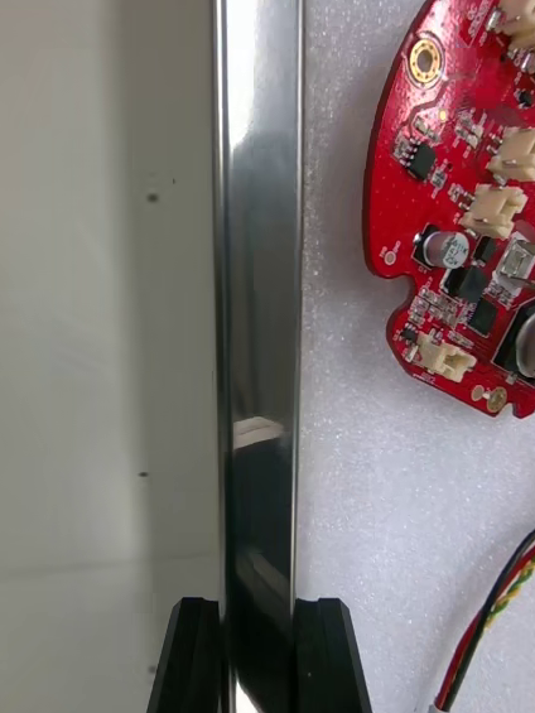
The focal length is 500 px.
Work out how far the spot at (x=135, y=270) is from the camera's viewpoint. Report lengths in millimeters. Number only. 116
Of the spot at (x=146, y=446) and the spot at (x=77, y=61), which sits deeper in the scene? spot at (x=146, y=446)
Could you figure out which of the spot at (x=105, y=140) and the spot at (x=150, y=529) is farther away? spot at (x=150, y=529)
From the viewpoint of this shot, is the spot at (x=77, y=20) under 70 mm away? no
What's the z-distance of the spot at (x=179, y=505) from the camera? Report lengths in millimeters. Number only. 132
From the spot at (x=77, y=20), how far is the spot at (x=135, y=270)? Report lengths in millimeters. Number only. 51
